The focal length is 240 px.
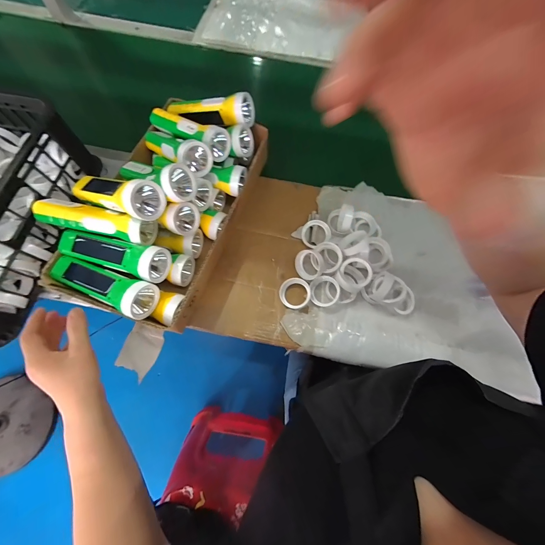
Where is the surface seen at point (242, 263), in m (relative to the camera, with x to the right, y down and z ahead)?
(-0.058, -0.018, 0.466)

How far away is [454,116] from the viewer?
4.45 inches

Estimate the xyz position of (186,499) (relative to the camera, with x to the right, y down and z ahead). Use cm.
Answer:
(-18.9, 49.7, 53.1)

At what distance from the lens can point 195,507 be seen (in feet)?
1.712

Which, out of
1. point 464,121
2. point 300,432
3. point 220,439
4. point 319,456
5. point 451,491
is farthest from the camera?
point 220,439

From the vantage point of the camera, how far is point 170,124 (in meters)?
0.440

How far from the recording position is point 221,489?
57.3 centimetres

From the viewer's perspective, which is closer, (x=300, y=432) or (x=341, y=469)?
(x=341, y=469)

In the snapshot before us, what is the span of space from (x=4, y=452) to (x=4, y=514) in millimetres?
673

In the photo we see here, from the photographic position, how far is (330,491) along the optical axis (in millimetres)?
194

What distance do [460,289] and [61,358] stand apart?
62.2cm

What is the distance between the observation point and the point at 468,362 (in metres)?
0.405

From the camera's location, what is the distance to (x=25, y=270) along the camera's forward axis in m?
0.398

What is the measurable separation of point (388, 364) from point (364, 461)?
0.754ft

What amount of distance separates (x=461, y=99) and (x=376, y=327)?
0.379 meters

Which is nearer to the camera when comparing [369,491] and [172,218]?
[369,491]

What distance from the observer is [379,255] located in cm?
43.6

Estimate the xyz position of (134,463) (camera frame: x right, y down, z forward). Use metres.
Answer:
(-0.182, 0.252, 0.320)

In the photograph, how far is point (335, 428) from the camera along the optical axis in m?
0.246

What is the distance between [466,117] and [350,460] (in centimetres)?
25.5

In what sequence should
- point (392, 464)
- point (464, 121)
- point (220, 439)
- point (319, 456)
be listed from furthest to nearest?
point (220, 439), point (319, 456), point (392, 464), point (464, 121)

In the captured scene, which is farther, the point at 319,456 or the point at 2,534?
the point at 2,534
